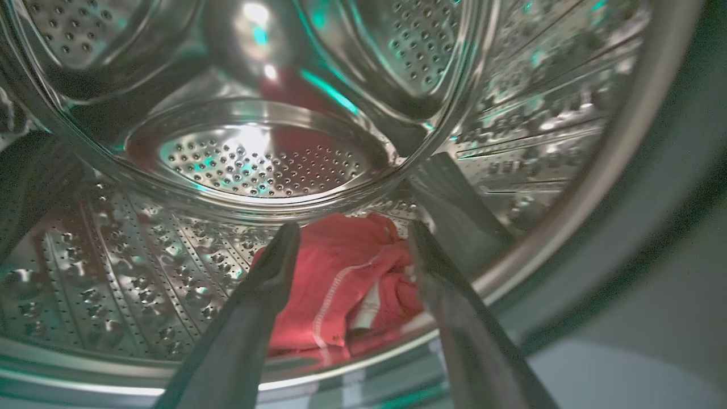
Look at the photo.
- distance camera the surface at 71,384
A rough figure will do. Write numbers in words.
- Fifteen centimetres.
